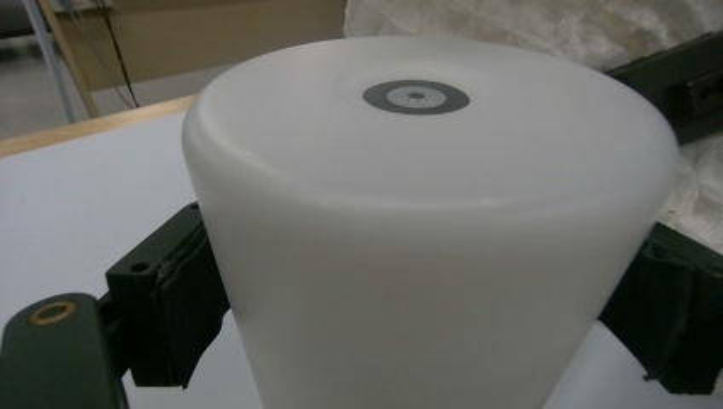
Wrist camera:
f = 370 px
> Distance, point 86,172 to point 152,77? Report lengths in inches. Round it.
52 in
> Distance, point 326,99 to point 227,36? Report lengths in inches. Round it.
64 in
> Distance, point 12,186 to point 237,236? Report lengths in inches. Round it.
13 in
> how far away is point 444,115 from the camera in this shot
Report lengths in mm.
61 mm
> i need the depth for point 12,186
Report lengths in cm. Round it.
28 cm
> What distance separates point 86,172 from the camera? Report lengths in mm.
300 mm
